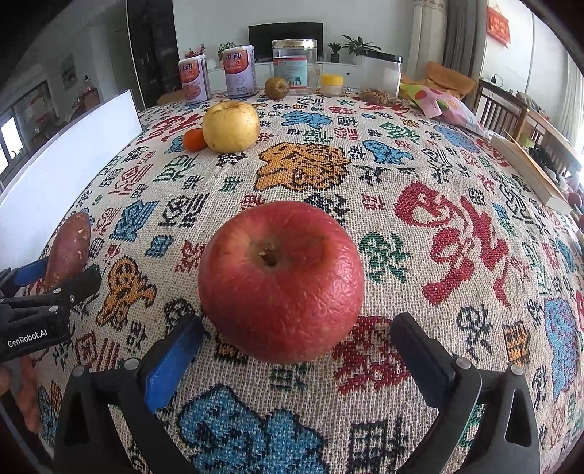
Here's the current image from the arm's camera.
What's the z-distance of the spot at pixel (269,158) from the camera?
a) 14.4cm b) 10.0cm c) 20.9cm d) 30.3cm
c)
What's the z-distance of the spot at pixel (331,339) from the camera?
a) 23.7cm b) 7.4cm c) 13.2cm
b)
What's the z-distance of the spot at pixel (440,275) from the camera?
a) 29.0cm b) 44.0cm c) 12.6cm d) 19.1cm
c)
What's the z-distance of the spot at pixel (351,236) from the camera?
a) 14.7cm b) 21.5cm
a)
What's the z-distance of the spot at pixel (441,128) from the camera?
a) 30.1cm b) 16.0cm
a)
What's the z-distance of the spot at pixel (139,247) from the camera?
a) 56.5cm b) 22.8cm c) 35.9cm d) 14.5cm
d)
